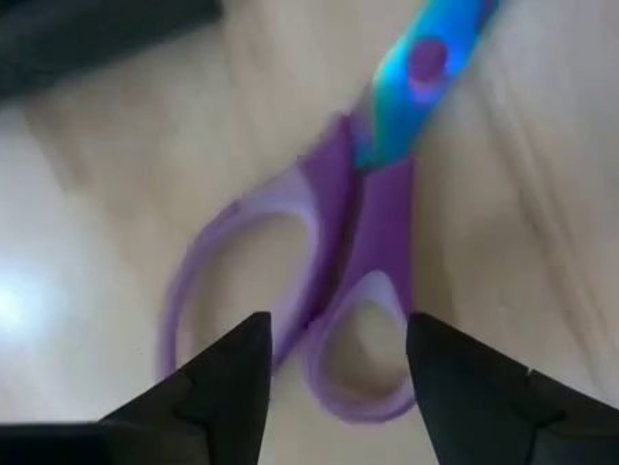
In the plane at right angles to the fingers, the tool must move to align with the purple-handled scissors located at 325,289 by 3 mm left and 1 mm up.
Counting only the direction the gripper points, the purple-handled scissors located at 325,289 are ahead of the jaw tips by 22 mm.
